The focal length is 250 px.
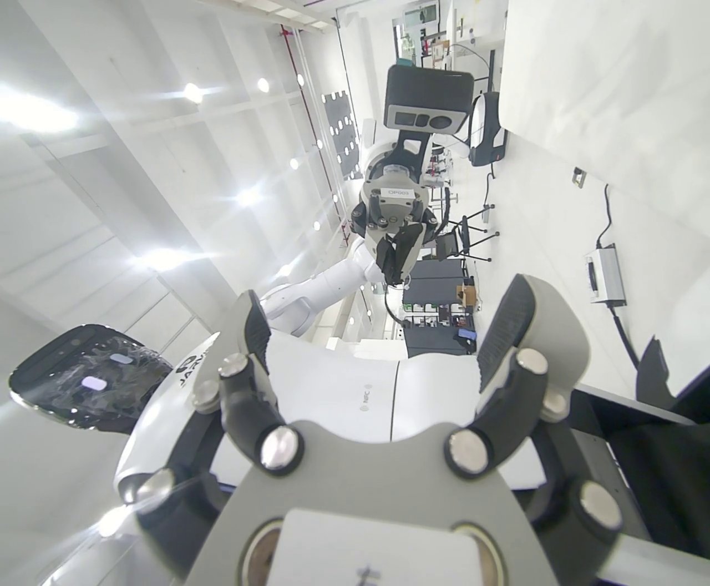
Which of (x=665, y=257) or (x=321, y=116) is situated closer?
(x=665, y=257)

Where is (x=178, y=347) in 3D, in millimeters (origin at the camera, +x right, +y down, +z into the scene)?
(-3741, 1378, 4663)

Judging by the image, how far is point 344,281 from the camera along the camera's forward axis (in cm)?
63.1

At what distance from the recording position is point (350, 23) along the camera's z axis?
557.2 centimetres

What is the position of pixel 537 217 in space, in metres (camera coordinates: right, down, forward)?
(1.275, -0.451, 1.953)

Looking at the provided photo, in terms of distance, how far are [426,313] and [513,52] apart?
15.231ft

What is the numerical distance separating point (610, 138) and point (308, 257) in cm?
696.2

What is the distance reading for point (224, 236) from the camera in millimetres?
4989

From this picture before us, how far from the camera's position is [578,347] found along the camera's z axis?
0.238ft

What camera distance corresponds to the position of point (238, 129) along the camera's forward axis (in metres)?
4.98

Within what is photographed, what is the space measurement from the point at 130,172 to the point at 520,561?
18.499 ft

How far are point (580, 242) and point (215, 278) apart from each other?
5735 millimetres

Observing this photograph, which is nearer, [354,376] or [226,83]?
[354,376]

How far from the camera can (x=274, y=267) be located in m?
6.08

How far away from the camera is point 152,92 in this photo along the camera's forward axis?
3921mm

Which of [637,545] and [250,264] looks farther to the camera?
[250,264]

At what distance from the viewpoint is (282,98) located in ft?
18.60

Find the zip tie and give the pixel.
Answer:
[388,301]
